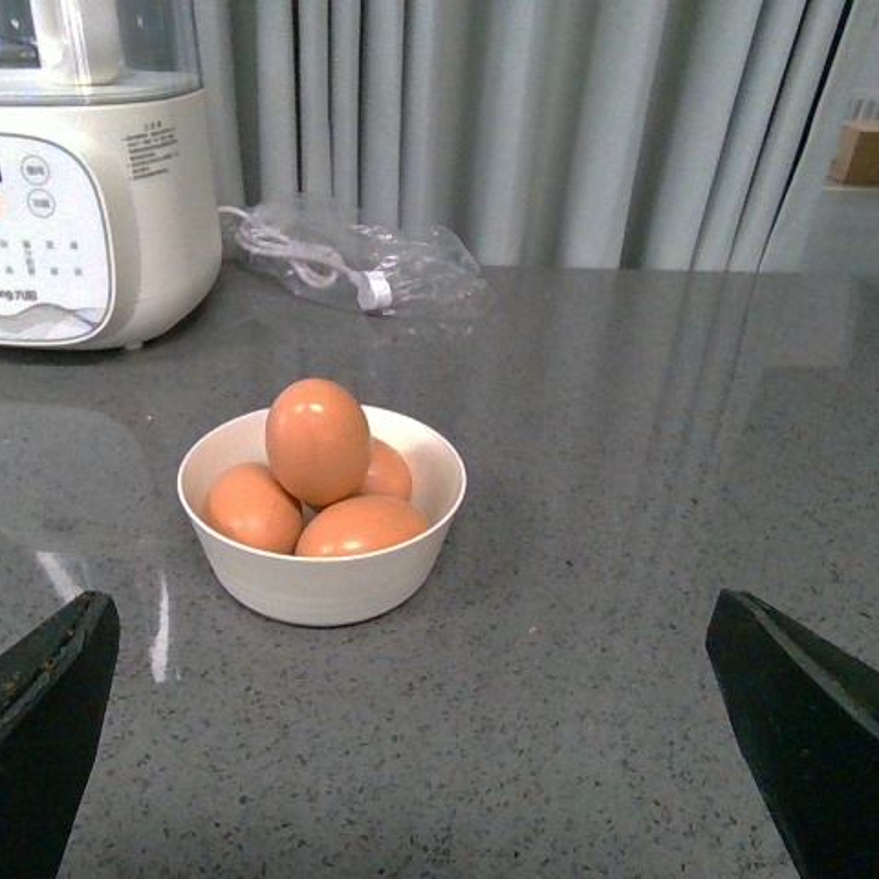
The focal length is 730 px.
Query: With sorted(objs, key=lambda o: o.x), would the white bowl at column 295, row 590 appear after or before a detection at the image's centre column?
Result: Before.
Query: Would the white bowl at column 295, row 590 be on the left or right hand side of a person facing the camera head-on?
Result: Right.
